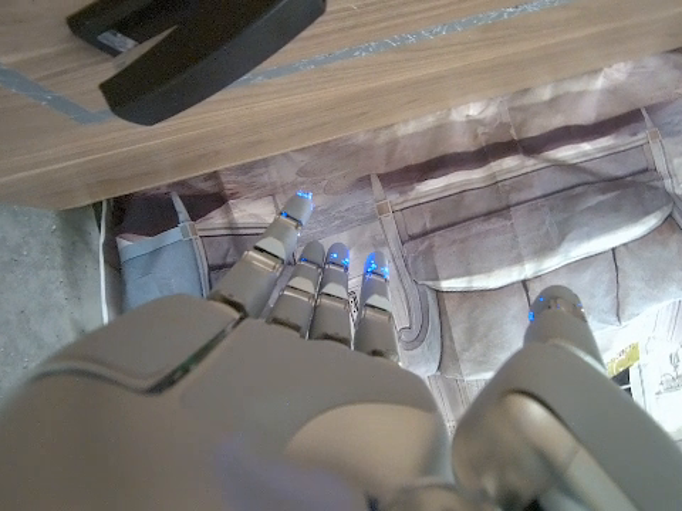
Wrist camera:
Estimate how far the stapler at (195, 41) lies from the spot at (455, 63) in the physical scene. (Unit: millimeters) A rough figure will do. 330 millimeters.
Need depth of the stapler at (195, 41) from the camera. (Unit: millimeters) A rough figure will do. 187 millimeters.
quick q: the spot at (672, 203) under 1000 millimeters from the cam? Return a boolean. True
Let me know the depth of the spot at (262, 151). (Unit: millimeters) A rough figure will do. 530 millimeters.
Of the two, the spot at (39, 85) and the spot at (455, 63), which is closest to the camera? The spot at (39, 85).
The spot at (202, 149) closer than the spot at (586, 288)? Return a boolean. True
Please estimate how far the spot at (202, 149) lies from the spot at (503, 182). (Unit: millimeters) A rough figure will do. 492 millimeters.
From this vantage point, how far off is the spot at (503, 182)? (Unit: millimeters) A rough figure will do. 550 millimeters.
